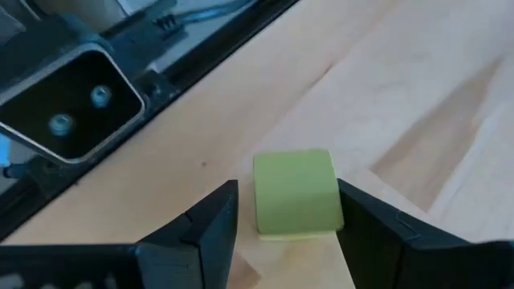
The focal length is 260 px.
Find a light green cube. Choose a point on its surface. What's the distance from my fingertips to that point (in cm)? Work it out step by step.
Where the fingertips would meet: at (287, 190), depth ≈ 10.9 cm
Light green cube: at (296, 193), depth ≈ 9.4 cm
Ahead = object depth − fingertip depth = 9.4 − 10.9 = -1.5 cm
Right of the fingertips ≈ 0.2 cm
Down from the fingertips ≈ -0.1 cm
Distance = √(ahead² + right² + down²) = √((-1.5)² + 0.2² + (-0.1)²) = 1.5 cm
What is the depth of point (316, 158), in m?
0.101
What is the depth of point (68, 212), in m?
0.120
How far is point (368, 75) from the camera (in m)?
0.155
